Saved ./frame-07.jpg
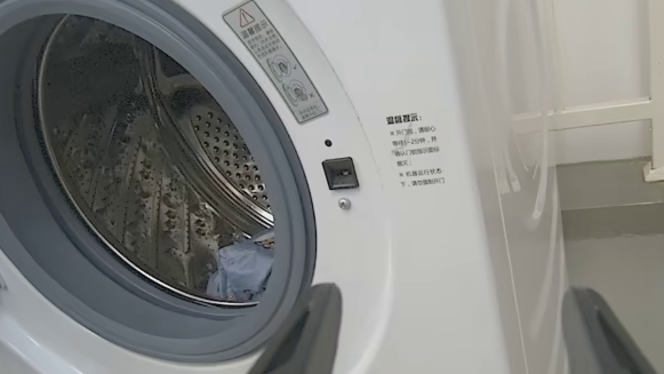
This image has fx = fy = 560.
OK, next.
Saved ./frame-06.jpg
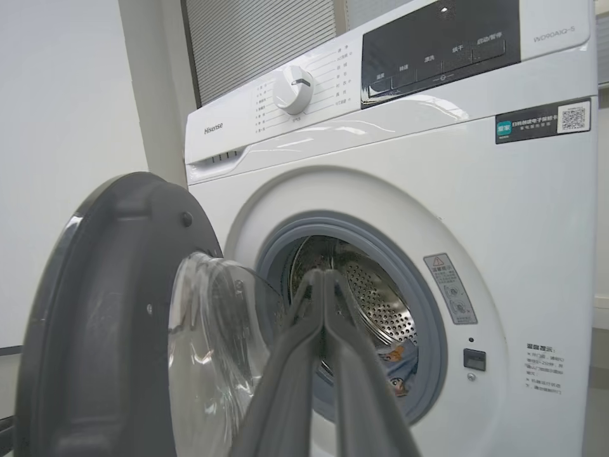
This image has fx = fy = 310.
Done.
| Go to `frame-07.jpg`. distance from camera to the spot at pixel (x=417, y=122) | 33 cm |
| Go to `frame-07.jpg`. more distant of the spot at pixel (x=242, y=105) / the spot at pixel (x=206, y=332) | The spot at pixel (x=206, y=332) |
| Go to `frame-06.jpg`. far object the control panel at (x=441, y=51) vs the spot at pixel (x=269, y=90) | The spot at pixel (x=269, y=90) |
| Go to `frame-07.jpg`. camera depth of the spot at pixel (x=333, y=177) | 39 cm |
